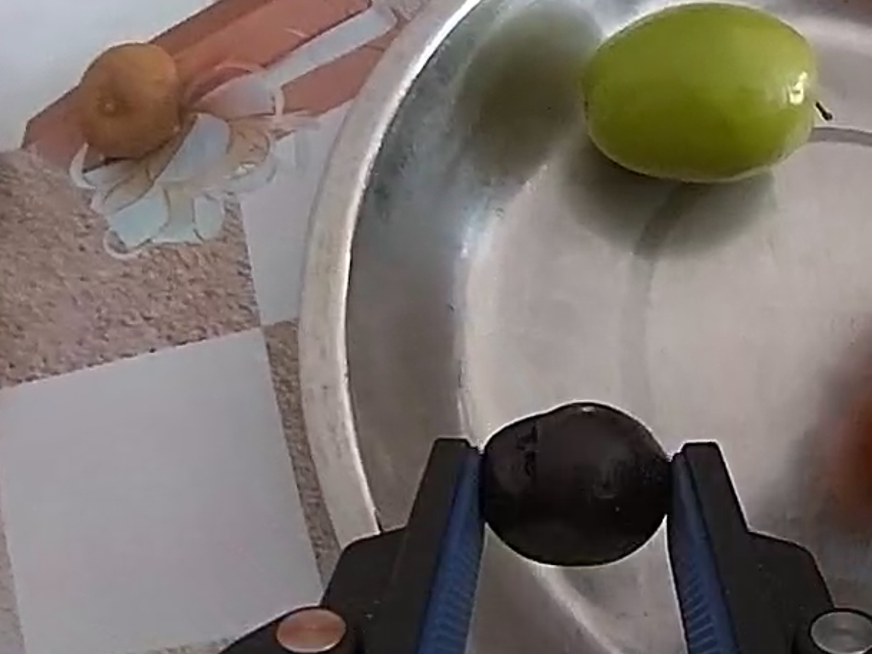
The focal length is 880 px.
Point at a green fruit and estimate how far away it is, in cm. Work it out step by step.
Location: (697, 93)
Edges: (583, 92), (813, 92)
Apparent size = 813 - 583 = 230 px
Real size ≈ 4.9 cm
Distance from the camera = focal length * real size / apparent size = 880 * 4.9 / 230 = 18.7 cm
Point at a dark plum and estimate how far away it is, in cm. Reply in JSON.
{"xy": [570, 481], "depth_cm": 11.2}
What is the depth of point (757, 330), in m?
0.189
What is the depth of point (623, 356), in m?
0.182
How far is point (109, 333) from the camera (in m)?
0.172
